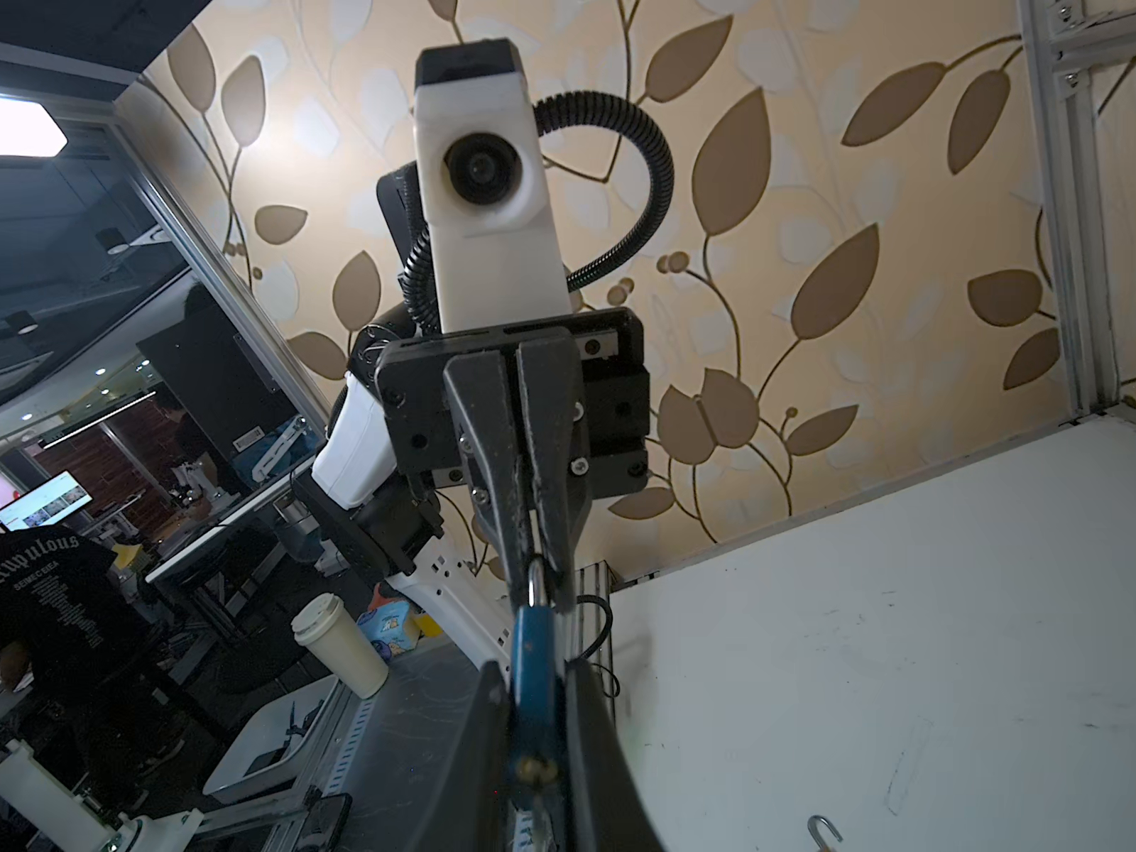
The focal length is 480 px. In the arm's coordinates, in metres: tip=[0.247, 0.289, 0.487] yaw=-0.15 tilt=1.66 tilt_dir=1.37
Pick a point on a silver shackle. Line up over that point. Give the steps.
Silver shackle: at (536, 583)
Where the gripper would land: (533, 687)
Error right in the picture ≈ 0.003 m
Error up in the picture ≈ 0.022 m
Picture right, in the arm's axes = (cos(yaw), sin(yaw)) = (cos(-0.15), sin(-0.15)) = (0.989, -0.149)
Picture up, in the arm's axes = (-sin(yaw), cos(yaw)) = (0.149, 0.989)
Move = error right · picture right + error up · picture up = 0.003 · (0.989, -0.149) + 0.022 · (0.149, 0.989) = (0.006, 0.021) m
New position = tip + move = (0.247, 0.289) + (0.006, 0.021) = (0.253, 0.310) m
Length of the move = √(0.006² + 0.021²) = 0.022 m
Lined up already (within 0.02 m)? 0.022 ≥ 0.02, so no
